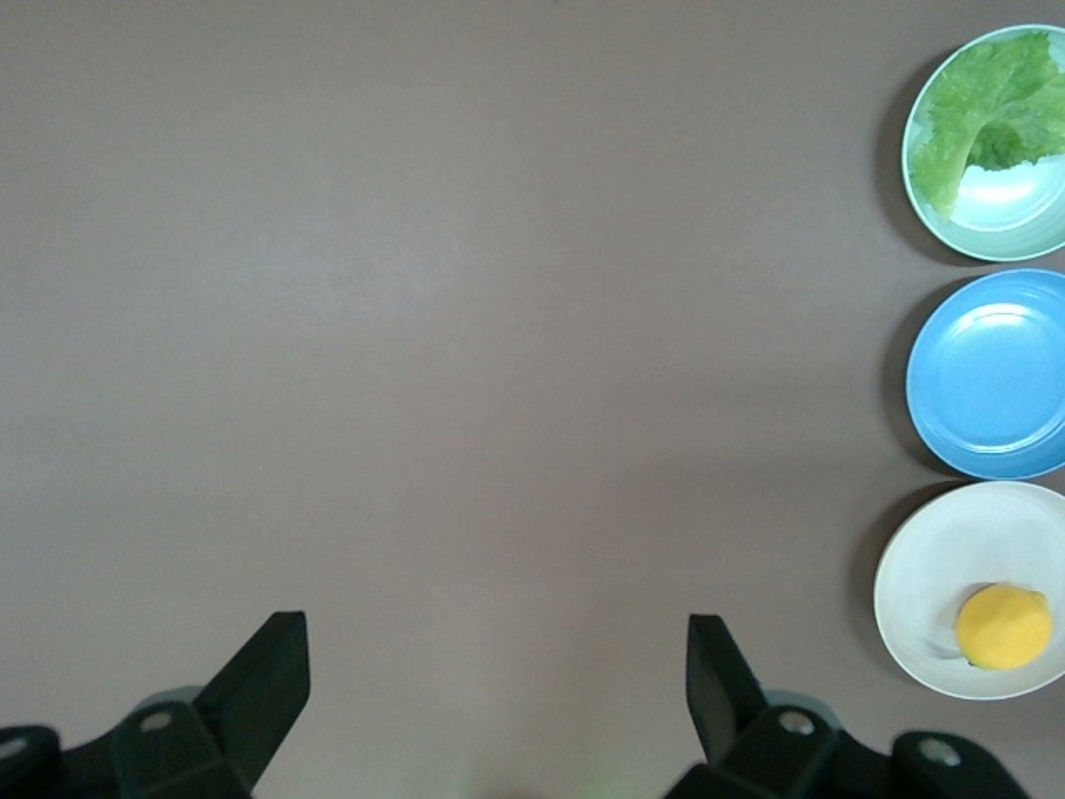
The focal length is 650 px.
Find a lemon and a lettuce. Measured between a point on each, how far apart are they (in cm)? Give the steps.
Lemon: at (1004, 628), depth ≈ 60.6 cm
Lettuce: at (992, 109), depth ≈ 56.1 cm
Difference in the image plane ≈ 47.3 cm
Depth difference = 60.6 - 56.1 = 4.5 cm
Distance = √(difference in the image plane² + depth difference²) = √(47.3² + 4.5²) = 47.5 cm
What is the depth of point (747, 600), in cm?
66.4
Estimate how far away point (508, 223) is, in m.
0.613
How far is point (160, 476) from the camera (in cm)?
66.5
